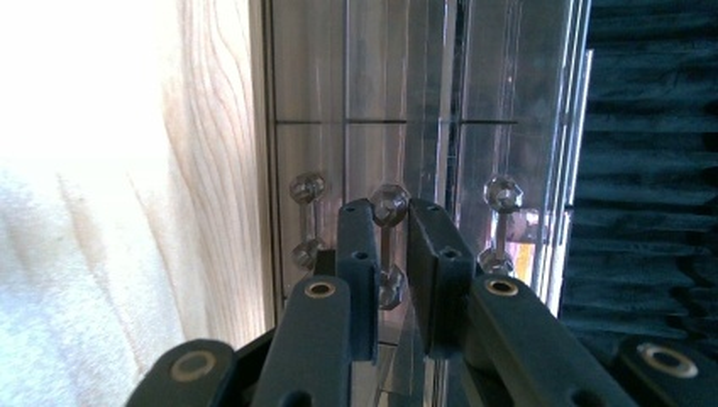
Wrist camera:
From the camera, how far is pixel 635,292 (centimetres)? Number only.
169.1
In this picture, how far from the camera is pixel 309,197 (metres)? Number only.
0.132
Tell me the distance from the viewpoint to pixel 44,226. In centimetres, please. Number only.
6.6
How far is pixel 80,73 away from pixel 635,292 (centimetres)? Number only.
214.7
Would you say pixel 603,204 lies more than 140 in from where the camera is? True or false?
False
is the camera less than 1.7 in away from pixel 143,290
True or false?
False
